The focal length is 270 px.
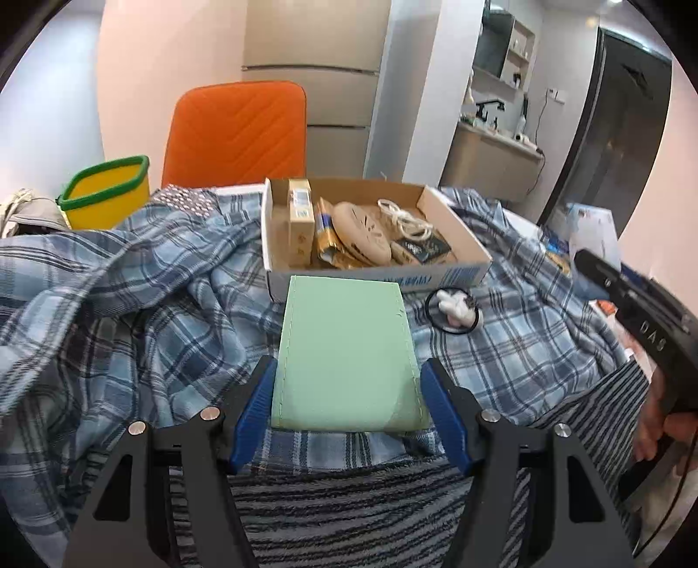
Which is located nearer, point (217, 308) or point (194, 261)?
point (217, 308)

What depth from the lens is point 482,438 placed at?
6.5cm

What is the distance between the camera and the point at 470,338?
0.238 m

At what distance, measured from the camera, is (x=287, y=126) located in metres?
0.500

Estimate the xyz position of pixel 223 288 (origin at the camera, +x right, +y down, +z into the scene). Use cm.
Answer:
(-11.1, -0.3, 22.1)

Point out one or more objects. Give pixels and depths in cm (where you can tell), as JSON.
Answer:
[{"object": "plaid shirt", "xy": [131, 306], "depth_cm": 13.9}, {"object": "cardboard box", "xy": [375, 275]}, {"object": "green pouch", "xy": [345, 350], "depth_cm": 12.4}]

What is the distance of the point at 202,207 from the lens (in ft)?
1.041

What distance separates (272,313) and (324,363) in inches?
4.58

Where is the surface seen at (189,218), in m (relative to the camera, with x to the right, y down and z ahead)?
(-0.194, -0.090, 0.278)

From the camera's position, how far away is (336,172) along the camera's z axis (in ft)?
3.456

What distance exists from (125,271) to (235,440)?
0.168 meters

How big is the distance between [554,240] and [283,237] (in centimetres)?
51.9

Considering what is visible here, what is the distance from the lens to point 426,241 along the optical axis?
0.300m

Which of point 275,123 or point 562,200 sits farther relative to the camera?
point 562,200

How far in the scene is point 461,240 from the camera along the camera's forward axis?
31.6cm

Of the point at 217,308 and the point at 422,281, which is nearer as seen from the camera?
the point at 217,308

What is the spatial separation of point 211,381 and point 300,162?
20.20 inches

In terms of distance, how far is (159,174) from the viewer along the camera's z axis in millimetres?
1178
